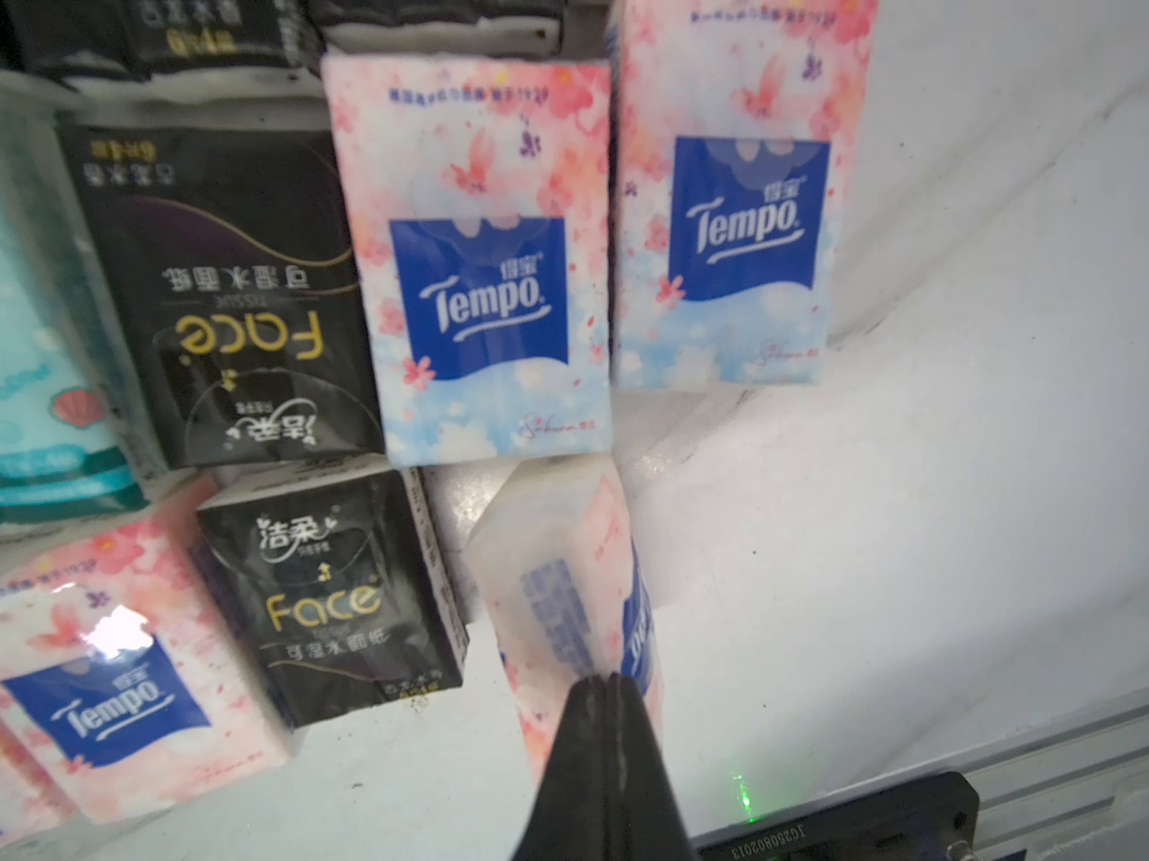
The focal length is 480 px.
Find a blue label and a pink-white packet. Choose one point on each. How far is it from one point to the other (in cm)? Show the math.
Blue label: pixel (486, 282), depth ≈ 9.5 cm
Pink-white packet: pixel (79, 623), depth ≈ 10.4 cm
Offset in the image plane ≈ 11.2 cm
Depth offset = 10.4 − 9.5 = 0.9 cm
Straight-line distance = √(offset in the image plane² + depth offset²) = √(11.2² + 0.9²) = 11.2 cm
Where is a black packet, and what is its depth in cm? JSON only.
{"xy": [213, 210], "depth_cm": 9.1}
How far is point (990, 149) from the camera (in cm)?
13.5
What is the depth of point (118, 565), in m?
0.10
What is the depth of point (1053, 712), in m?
0.22
